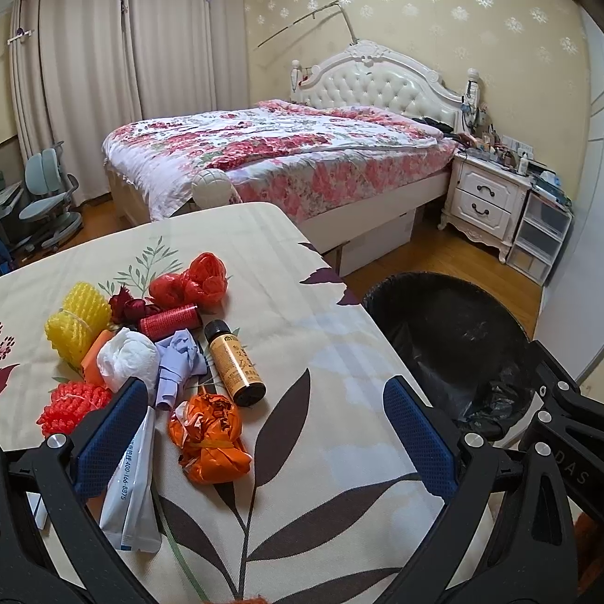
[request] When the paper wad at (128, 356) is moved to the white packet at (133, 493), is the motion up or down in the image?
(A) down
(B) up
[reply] A
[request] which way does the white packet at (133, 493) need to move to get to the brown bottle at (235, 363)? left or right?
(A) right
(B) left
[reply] A
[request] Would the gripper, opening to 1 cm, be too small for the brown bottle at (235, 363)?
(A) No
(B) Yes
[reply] B
